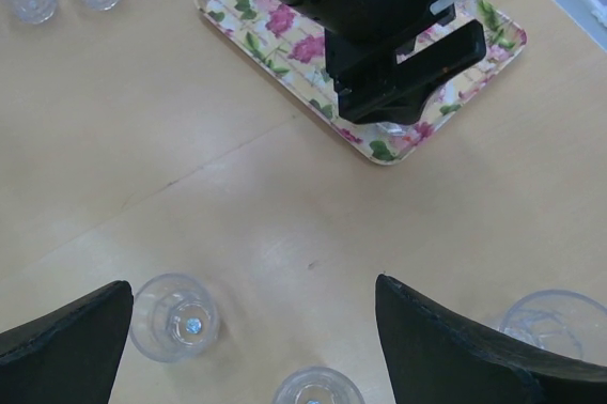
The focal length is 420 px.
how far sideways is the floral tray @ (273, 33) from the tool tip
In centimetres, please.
1.3 centimetres to the right.
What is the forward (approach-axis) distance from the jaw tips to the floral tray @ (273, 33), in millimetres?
373 millimetres.
